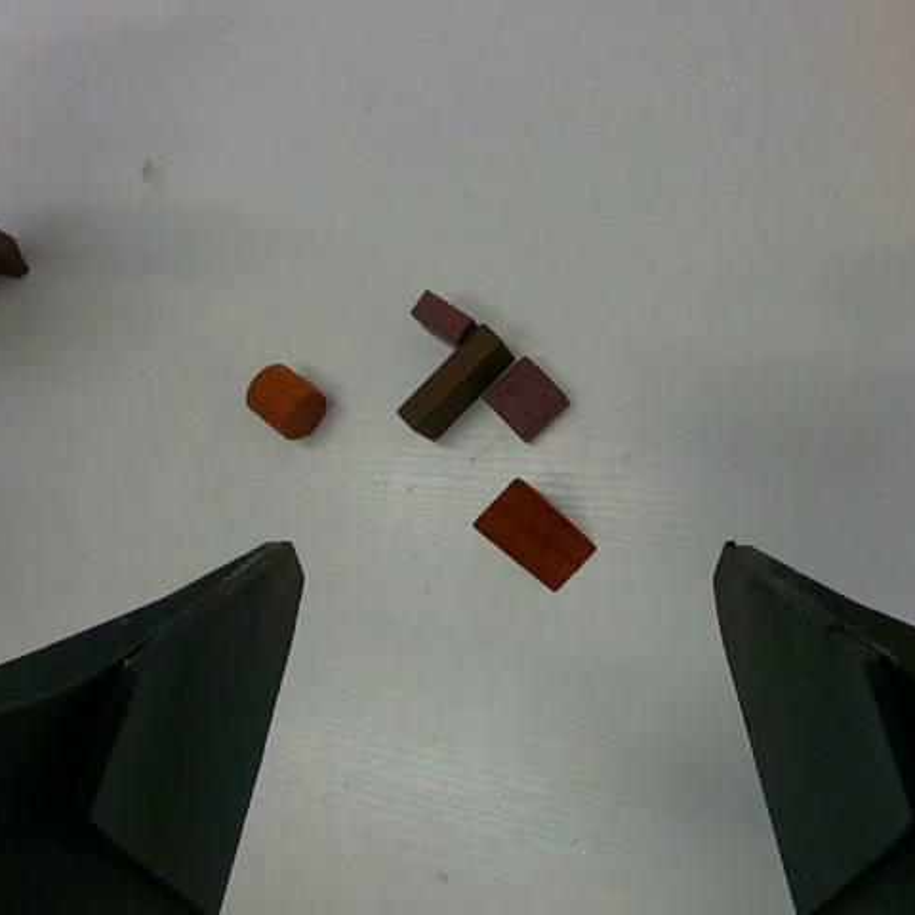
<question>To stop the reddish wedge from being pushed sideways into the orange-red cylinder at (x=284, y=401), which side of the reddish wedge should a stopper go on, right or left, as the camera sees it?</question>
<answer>left</answer>
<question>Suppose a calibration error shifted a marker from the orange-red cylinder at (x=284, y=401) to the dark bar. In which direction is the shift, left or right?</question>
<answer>right</answer>
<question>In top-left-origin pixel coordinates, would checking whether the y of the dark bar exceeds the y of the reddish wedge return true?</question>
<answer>no</answer>
